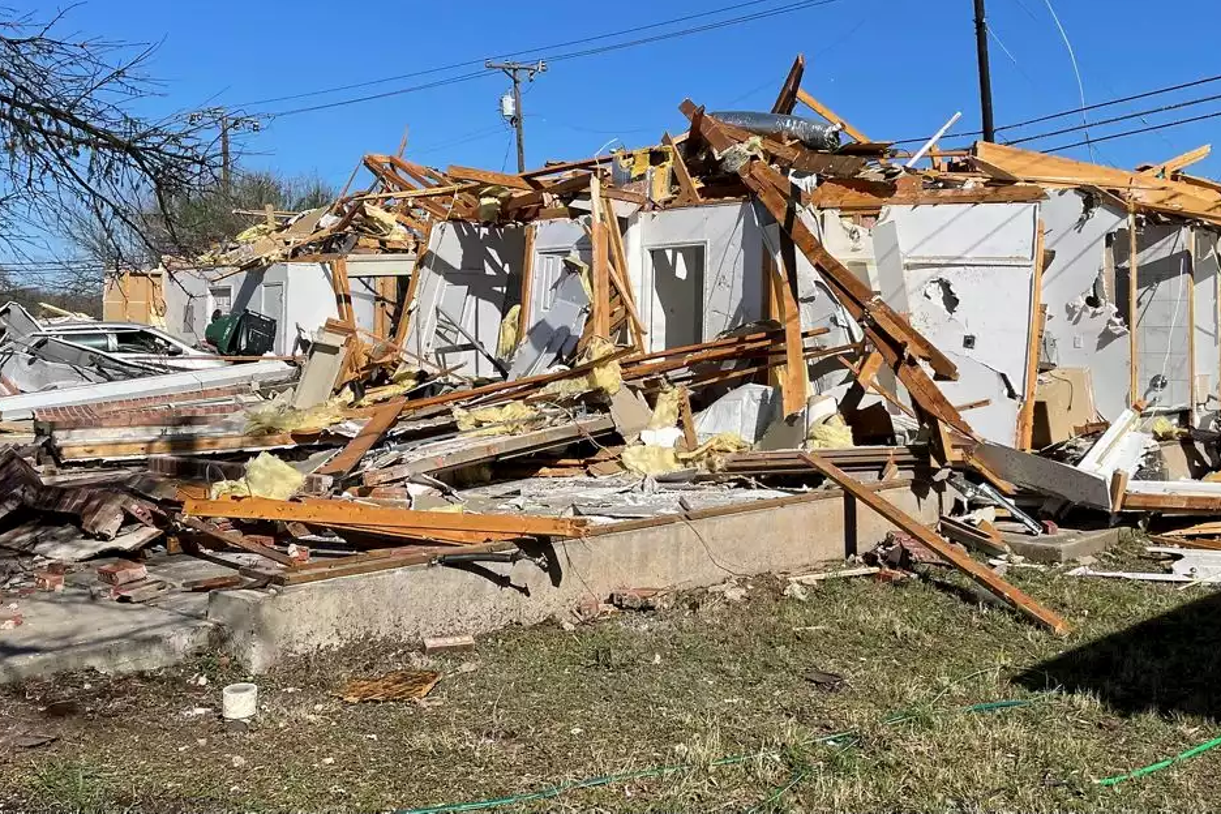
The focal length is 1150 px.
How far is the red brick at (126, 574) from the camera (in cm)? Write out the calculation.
Edge pixels: (99, 577), (145, 565)
Real size ≈ 27.6 cm
Size in the image = √((145 - 99)² + (577 - 565)²) = 48 px
Distance from the camera = focal length × real size / size in the image = 1150 × 27.6 / 48 = 661.2 cm
